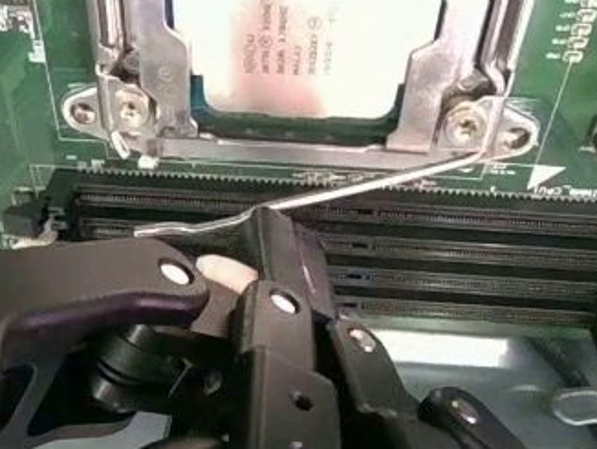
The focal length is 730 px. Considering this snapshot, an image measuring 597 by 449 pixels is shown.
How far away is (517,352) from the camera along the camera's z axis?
206mm

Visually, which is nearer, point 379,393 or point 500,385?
point 379,393

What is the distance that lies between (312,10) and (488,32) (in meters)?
0.03

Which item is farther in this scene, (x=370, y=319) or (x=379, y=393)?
(x=370, y=319)

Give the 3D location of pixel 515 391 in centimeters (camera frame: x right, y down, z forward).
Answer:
(5.8, 4.5, 19.8)

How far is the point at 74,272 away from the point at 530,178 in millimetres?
114

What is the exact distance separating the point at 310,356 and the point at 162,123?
0.07 meters

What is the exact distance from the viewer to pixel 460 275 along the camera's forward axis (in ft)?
0.62

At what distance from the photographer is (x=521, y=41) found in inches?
5.76

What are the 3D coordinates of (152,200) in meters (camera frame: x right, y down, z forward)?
(-0.035, -0.006, 0.174)

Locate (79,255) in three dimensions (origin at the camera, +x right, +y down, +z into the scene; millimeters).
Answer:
(-31, 4, 101)

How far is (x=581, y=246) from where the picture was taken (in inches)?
7.07

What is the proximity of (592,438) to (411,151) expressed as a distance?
0.295ft

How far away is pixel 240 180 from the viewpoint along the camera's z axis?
174 millimetres

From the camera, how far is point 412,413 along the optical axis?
113 mm

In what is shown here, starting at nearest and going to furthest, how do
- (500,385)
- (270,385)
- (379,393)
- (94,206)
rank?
(270,385) → (379,393) → (94,206) → (500,385)

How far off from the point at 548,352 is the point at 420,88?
9.4 cm

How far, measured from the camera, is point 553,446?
0.608 feet

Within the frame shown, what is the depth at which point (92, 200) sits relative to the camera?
0.17 m

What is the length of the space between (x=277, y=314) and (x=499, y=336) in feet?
0.36

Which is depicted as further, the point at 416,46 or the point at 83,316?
the point at 416,46

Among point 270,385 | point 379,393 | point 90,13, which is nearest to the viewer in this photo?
point 270,385

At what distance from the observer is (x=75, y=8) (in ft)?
0.49
